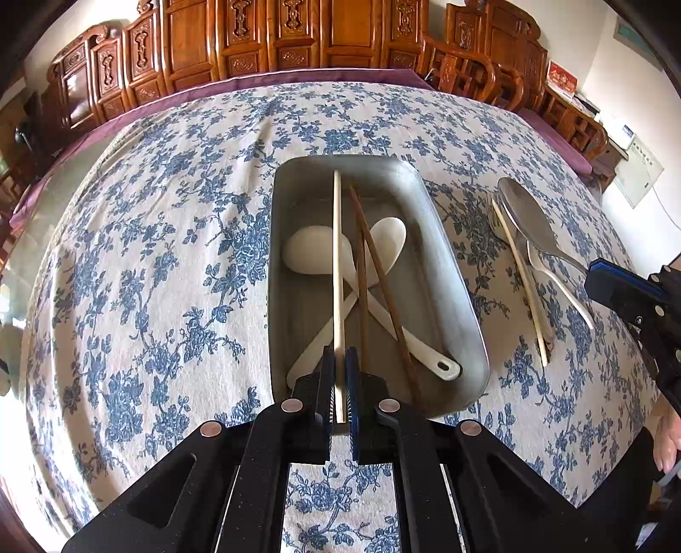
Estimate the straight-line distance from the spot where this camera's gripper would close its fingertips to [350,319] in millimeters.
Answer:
63

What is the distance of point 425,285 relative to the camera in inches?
8.27

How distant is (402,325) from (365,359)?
0.04 m

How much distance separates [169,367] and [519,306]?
1.035ft

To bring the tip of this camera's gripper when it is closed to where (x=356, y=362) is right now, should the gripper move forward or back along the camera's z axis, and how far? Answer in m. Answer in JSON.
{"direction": "back", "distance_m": 0.023}

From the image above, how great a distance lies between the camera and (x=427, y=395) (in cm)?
17.0

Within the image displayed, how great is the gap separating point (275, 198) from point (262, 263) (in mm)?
59

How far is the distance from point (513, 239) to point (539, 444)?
0.21 m

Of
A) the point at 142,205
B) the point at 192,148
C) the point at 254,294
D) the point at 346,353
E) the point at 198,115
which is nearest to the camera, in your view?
the point at 346,353

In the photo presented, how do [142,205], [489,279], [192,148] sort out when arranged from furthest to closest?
[192,148] → [142,205] → [489,279]

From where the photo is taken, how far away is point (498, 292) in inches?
8.54

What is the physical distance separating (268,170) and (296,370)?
0.23 m

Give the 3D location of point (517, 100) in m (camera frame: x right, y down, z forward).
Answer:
(0.572, -0.610, 0.527)

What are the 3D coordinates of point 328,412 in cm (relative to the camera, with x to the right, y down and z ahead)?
(-0.4, 4.0, 7.9)

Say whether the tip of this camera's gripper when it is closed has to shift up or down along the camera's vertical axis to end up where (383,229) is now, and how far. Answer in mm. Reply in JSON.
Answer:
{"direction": "up", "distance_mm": 84}

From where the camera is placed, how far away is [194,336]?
7.14 inches

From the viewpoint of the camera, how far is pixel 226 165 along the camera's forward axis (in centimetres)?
27.8

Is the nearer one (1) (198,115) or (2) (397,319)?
(2) (397,319)

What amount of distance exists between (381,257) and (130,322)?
22.9 centimetres

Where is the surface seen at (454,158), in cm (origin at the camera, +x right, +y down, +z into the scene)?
(16.4, -18.8, 31.6)

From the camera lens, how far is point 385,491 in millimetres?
138

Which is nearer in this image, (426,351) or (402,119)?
(426,351)

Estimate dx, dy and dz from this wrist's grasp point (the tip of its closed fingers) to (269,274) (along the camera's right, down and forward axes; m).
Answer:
(-0.041, -0.043, 0.017)

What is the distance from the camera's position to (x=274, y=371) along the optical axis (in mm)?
129

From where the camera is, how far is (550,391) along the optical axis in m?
0.17

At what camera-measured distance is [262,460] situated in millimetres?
55
